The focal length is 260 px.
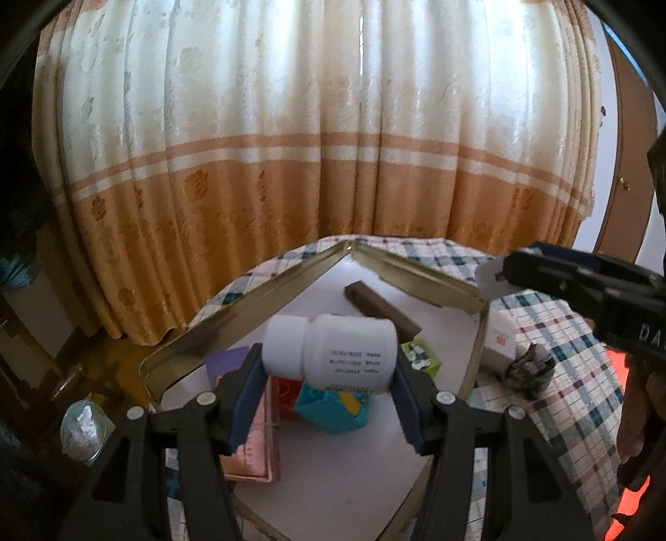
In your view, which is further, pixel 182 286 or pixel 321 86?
pixel 182 286

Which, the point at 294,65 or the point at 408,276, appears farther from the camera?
the point at 294,65

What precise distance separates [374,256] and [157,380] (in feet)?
0.892

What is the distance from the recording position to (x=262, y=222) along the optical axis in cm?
58.3

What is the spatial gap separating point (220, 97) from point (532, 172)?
0.898 metres

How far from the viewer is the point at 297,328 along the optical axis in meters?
0.102

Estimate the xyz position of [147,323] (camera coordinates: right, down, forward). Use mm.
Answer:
(-665, 144, 781)

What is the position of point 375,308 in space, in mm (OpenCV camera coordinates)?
(48, 23, 247)

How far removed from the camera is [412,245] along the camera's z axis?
0.411m

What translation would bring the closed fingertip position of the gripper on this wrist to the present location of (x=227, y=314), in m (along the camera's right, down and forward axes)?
(-0.082, -0.010, 0.073)

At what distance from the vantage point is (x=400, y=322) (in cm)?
22.8

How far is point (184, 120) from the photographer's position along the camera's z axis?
0.436 metres

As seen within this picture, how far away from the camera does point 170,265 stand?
2.152 ft

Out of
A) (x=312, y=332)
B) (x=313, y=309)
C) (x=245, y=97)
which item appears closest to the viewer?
(x=312, y=332)

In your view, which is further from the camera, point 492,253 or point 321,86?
point 492,253

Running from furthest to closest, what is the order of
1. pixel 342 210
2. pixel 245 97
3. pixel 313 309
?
pixel 342 210 > pixel 245 97 > pixel 313 309

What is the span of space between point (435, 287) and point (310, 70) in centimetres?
50.4

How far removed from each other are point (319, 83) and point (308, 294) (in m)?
0.463

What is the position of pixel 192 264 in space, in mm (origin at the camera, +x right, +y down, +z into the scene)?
(-367, -58, 633)

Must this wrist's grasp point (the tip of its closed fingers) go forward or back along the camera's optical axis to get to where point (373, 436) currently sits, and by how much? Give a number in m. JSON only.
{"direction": "forward", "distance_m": 0.030}

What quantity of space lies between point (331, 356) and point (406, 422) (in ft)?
0.125

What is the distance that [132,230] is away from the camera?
24.86 inches

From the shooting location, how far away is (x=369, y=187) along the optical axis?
54.1 cm

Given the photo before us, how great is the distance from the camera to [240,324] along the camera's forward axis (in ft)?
0.724

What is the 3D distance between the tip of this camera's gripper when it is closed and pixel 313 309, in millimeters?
138

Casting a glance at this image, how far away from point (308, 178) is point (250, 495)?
558 millimetres

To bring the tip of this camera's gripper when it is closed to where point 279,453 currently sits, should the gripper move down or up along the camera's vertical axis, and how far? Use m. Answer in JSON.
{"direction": "down", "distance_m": 0.078}
